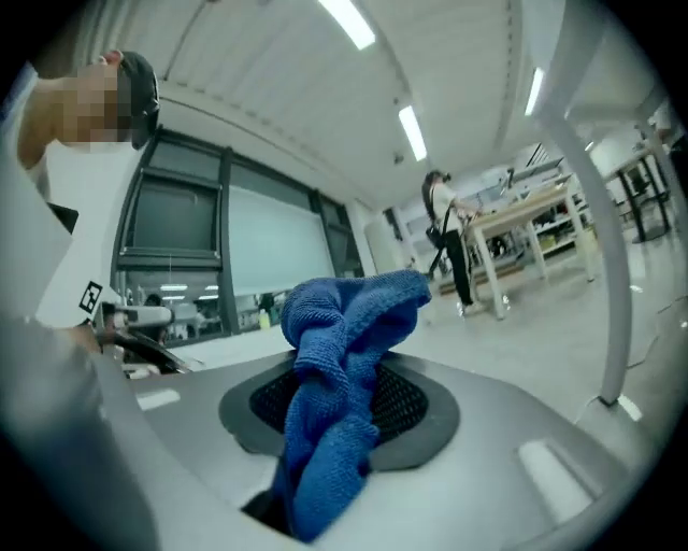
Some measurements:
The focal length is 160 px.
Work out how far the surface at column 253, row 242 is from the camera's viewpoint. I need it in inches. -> About 64.0 in
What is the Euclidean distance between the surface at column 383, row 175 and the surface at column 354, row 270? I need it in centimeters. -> About 212.3 cm
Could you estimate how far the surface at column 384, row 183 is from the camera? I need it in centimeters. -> About 339.7 cm
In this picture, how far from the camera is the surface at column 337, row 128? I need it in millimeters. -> About 1892 mm
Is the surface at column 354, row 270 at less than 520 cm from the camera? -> Yes
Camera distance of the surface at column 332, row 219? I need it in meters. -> About 3.167 m
